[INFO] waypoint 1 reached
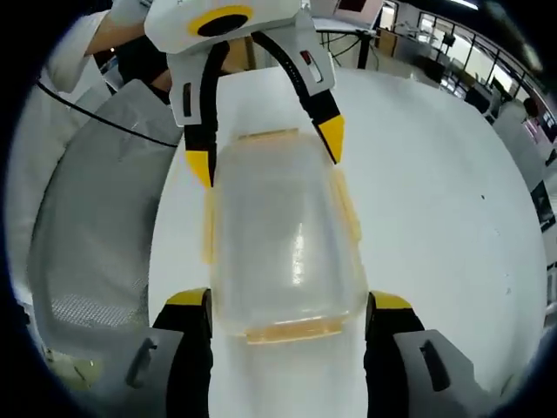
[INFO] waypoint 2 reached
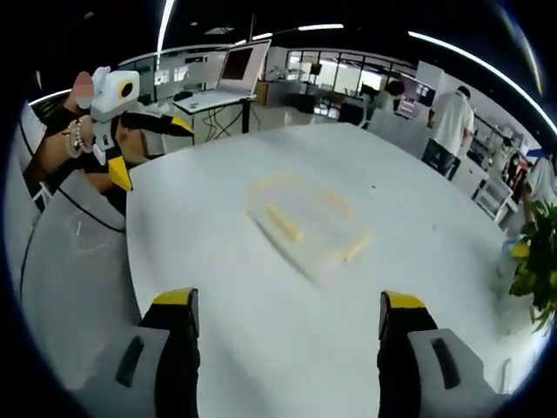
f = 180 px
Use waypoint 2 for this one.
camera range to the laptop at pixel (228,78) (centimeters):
64.6
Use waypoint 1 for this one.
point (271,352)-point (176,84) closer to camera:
point (176,84)
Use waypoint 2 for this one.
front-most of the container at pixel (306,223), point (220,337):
point (220,337)
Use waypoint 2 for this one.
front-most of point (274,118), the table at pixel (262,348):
table at pixel (262,348)
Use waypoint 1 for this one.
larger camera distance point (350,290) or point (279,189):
point (279,189)
